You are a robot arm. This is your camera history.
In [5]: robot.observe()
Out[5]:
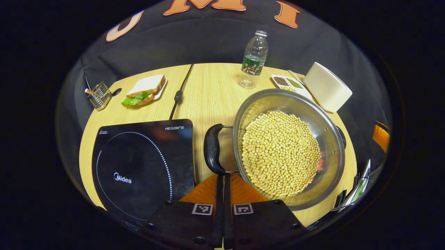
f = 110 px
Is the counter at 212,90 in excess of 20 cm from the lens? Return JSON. {"answer": true}
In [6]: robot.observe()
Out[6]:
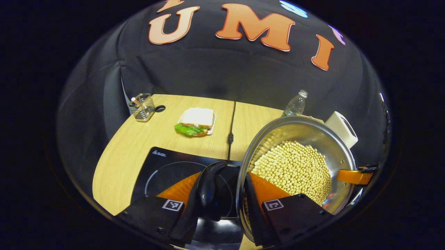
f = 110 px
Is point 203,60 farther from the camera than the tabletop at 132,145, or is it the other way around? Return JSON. {"answer": "point 203,60"}
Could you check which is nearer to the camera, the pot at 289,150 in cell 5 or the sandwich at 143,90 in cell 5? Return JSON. {"answer": "pot"}
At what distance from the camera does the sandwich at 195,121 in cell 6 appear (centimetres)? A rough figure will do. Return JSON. {"answer_cm": 37}
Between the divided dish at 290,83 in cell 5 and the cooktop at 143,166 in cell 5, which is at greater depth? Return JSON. {"answer": "divided dish"}
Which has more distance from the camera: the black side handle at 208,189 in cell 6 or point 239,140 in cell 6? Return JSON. {"answer": "point 239,140 in cell 6"}
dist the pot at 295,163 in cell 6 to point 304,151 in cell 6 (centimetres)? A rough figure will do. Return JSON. {"answer_cm": 5}
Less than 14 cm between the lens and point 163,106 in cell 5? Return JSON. {"answer": false}
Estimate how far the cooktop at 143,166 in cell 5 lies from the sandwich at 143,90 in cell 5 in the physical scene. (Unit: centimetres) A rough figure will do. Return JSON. {"answer_cm": 24}
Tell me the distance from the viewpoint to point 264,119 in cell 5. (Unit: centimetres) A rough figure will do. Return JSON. {"answer_cm": 23}
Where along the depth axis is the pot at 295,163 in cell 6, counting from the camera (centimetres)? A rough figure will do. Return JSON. {"answer_cm": 17}
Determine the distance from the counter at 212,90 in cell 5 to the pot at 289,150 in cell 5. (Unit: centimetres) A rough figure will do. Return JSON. {"answer_cm": 27}
